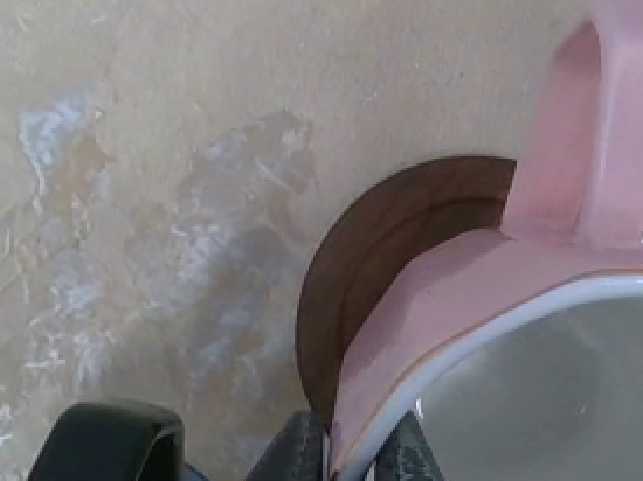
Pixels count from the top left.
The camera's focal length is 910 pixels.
Would you say the surface at 176,465 lies more than 0.1 meters from where the camera is? Return a boolean.
Answer:
True
Could you estimate how far the surface at 344,286 is from the camera in m? Digits only.
Answer:
0.231
Compute the depth of the surface at 272,173 in camera coordinates. [m] Digits only.
Answer:
0.236
Quick sanity check: the surface at 83,367 more than 0.4 meters out from the camera? Return a boolean.
Answer:
False
Guess how far the surface at 391,115 is from the lens. [m] Digits only.
Answer:
0.235
